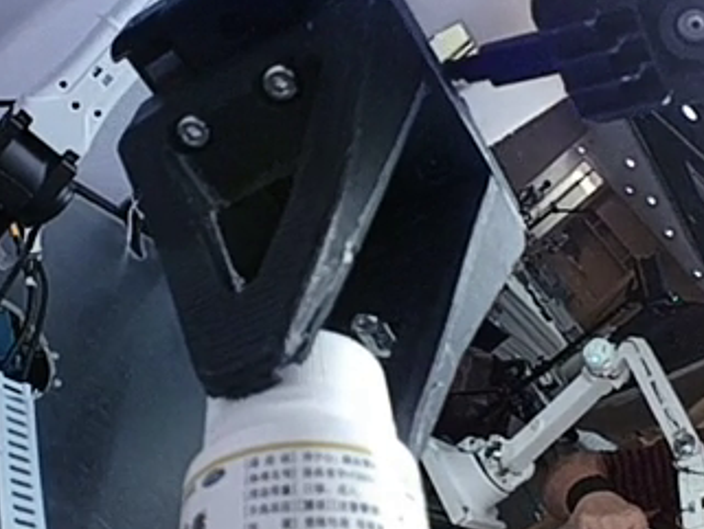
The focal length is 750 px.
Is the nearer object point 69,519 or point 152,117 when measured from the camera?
point 152,117

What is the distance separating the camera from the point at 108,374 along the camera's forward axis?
66.4 cm

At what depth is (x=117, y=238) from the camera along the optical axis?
2.784ft

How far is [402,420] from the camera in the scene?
0.127m

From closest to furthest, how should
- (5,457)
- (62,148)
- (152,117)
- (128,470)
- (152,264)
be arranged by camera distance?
(152,117) < (5,457) < (62,148) < (128,470) < (152,264)

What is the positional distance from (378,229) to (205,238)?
0.062 m

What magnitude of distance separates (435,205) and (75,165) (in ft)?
1.395

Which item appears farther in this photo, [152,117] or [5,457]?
[5,457]

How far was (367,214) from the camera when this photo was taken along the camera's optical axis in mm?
120

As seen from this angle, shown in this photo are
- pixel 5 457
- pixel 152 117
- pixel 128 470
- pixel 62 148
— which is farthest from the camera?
pixel 128 470

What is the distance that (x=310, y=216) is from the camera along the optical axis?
0.114 meters

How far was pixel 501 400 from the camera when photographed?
147.15 inches

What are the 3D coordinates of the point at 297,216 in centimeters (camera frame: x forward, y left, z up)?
(11.5, 0.8, 0.7)

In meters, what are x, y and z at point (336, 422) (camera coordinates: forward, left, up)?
(0.095, 0.002, -0.020)

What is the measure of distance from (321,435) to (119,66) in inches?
18.68

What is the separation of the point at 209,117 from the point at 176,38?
0.028 meters

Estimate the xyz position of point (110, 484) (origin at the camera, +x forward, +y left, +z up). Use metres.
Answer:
(0.568, 0.190, -0.179)

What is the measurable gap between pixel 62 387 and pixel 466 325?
531 mm

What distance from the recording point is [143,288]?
0.828 metres

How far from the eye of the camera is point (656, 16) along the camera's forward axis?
138 mm

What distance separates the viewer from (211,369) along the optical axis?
0.103 meters

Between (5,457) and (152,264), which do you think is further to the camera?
(152,264)

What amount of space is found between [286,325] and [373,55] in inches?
2.20
